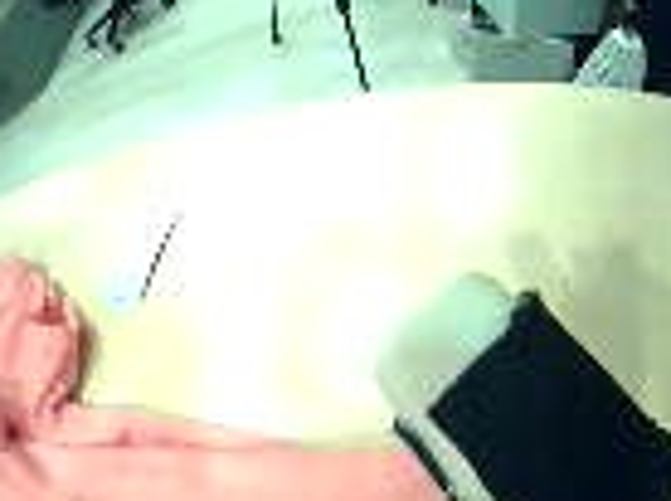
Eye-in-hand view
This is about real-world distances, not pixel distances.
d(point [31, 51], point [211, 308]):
3101 millimeters
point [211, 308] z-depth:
202 millimeters
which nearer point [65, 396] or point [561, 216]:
point [561, 216]
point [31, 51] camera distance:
1961 millimeters
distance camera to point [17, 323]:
229 millimeters
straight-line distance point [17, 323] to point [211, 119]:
1303 millimeters
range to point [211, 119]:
1379 millimeters
